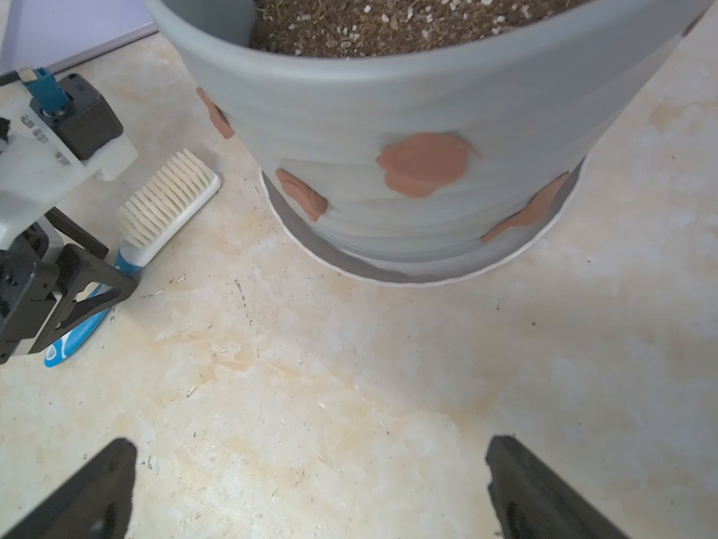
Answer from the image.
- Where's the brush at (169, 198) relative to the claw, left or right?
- left
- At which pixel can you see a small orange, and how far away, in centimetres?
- small orange not visible
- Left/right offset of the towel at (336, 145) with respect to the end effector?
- not in this picture
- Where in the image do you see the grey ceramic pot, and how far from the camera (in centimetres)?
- (357, 120), 8.6cm
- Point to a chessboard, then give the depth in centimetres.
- no chessboard in view
